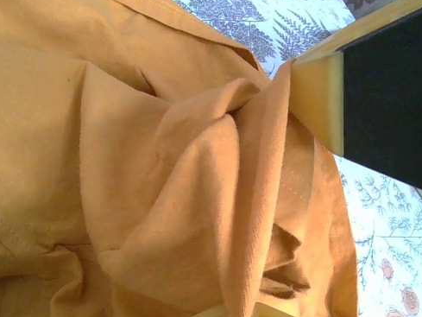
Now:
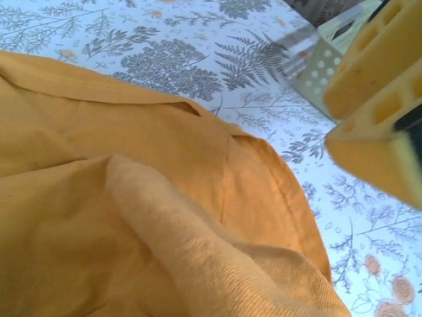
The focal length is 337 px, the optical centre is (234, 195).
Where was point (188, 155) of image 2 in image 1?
hidden
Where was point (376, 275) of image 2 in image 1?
[389, 280]
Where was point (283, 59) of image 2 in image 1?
hidden
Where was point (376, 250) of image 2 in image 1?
[392, 256]
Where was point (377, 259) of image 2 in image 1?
[392, 265]
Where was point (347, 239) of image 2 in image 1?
[368, 238]
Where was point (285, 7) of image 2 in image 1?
[340, 3]
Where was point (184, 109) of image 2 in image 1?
[243, 57]
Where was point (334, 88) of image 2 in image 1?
moved
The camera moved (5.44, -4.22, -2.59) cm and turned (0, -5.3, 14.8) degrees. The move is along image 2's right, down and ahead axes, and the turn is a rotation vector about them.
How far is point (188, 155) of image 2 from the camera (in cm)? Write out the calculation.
In image 1: hidden, so can't triangulate
Depth by eye ≈ 31.3 cm
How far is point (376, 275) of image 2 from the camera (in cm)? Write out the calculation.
In image 1: (389, 280)
Lens distortion: small
Corrected for the turn = (389, 280) rotated by (0, 5.3, -14.8) degrees = (446, 236)
Shift in x = 446 - 376 = 70 px
Pixels from centre = 446 - 234 = 212 px
Depth = (focal length × move right - pixels from centre × move ahead) / shift = (337 × 5.44 - 212 × (-2.59)) / 70 = (1833.28 - (-549.08)) / 70 = 2382.36 / 70 = 34.0 cm
